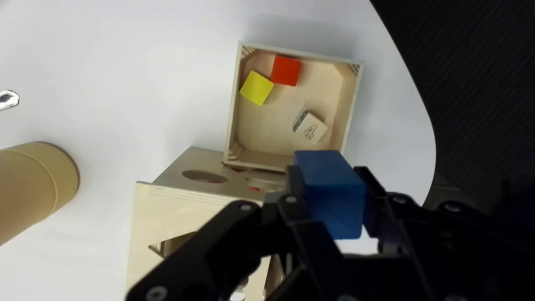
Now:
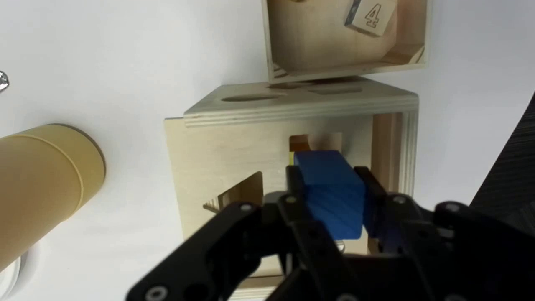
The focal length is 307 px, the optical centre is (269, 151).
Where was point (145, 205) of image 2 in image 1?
[101, 222]
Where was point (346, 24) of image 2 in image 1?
[293, 129]
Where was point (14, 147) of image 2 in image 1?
[10, 161]
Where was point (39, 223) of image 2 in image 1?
[13, 226]
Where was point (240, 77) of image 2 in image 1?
[207, 143]
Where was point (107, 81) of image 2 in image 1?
[100, 119]
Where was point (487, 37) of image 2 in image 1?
[391, 163]
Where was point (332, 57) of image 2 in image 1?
[279, 148]
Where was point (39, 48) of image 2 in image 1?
[52, 81]
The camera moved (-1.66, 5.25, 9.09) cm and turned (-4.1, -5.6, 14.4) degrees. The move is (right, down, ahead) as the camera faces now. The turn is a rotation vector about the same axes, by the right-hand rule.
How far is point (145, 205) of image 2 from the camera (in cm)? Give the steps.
Match in image 1: (101, 222)
Lens distortion: small
Without the rotation = (101, 222) rotated by (4.1, 5.6, -14.4) degrees = (159, 230)
Parallax in y = 230 - 205 = 25 px
Pixels from centre = 230 - 151 = 79 px
Depth = (focal length · move down - pixels from centre · move ahead) / parallax = (307 · 5.25 - 79 · 9.09) / 25 = (1611.75 - 718.11) / 25 = 893.64 / 25 = 35.7 cm
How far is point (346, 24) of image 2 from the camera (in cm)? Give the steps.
Match in image 1: (293, 129)
Lens distortion: small
Without the rotation = (293, 129) rotated by (4.1, 5.6, -14.4) degrees = (314, 97)
Parallax in y = 97 - 24 = 73 px
Pixels from centre = 97 - 151 = -54 px
Depth = (focal length · move down - pixels from centre · move ahead) / parallax = (307 · 5.25 - (-54) · 9.09) / 73 = (1611.75 - (-490.86)) / 73 = 2102.61 / 73 = 28.8 cm
